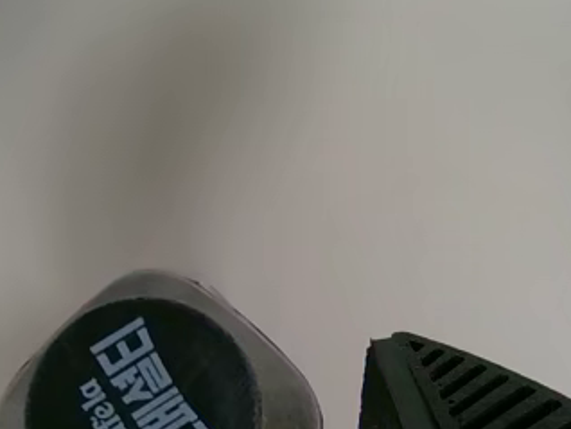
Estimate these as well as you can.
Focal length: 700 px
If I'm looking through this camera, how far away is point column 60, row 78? 11.8 inches
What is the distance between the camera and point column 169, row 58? 12.2 inches
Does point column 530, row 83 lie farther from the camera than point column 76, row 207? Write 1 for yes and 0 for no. 1
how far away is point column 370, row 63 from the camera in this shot 12.6 inches
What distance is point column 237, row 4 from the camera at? 12.7 inches
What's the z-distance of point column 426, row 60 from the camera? 12.8 inches
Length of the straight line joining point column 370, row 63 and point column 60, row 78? 5.3 inches
